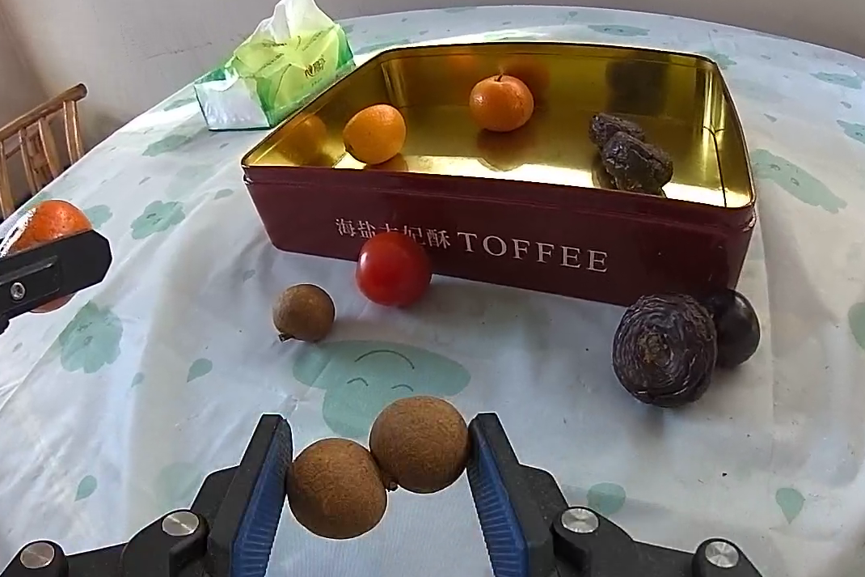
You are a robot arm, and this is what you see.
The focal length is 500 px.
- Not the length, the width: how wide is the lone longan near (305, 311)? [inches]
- About 1.0 inches.
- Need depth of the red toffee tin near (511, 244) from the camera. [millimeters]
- About 189 millimeters.
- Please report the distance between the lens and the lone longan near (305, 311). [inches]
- About 7.8 inches.
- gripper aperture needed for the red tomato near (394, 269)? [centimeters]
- About 3.1 centimeters.
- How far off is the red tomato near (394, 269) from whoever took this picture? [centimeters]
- About 19.8 centimeters.
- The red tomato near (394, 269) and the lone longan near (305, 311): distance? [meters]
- About 0.039 meters.
